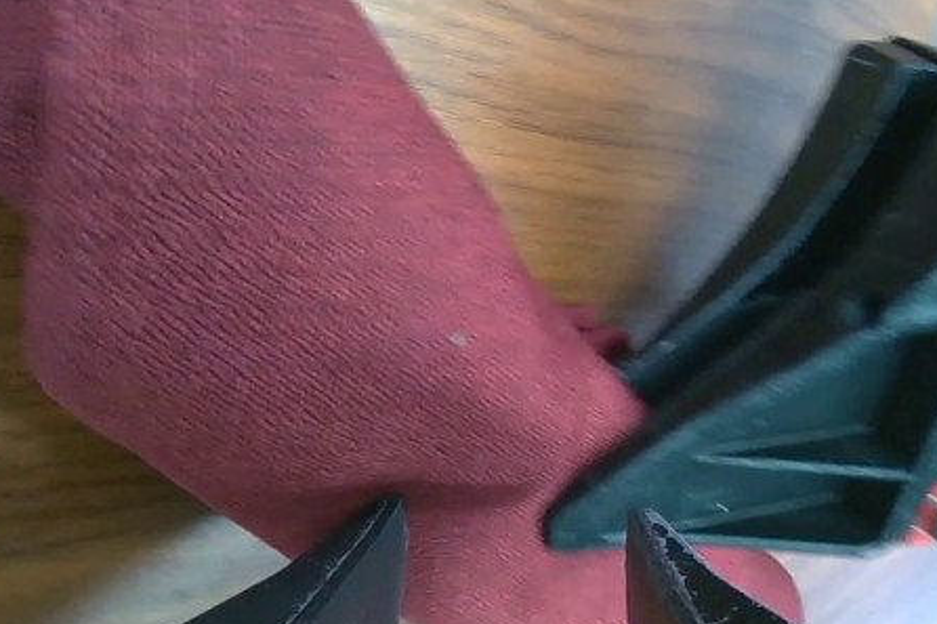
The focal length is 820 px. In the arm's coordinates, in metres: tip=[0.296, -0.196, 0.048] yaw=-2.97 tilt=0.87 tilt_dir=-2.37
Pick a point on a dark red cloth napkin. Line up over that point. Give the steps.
Dark red cloth napkin: pixel (284, 299)
Spot straight below the gripper: (472, 501)
Gap right in the image: about -0.036 m
Gap up in the image: about 0.048 m
Image right, in the arm's axes = (cos(yaw), sin(yaw)) = (cos(-2.97), sin(-2.97)) = (-0.985, -0.171)
Image up, in the arm's axes = (-sin(yaw), cos(yaw)) = (0.171, -0.985)
Move = gap right * image right + gap up * image up = -0.036 * (-0.985, -0.171) + 0.048 * (0.171, -0.985) = (0.044, -0.041) m
Target = tip + move = (0.296, -0.196) + (0.044, -0.041) = (0.340, -0.237) m
Distance to move = sqrt(0.044^2 + (-0.041)^2) = 0.060 m
Lined up to begin with (within 0.02 m)? 0.060 >= 0.02, so no
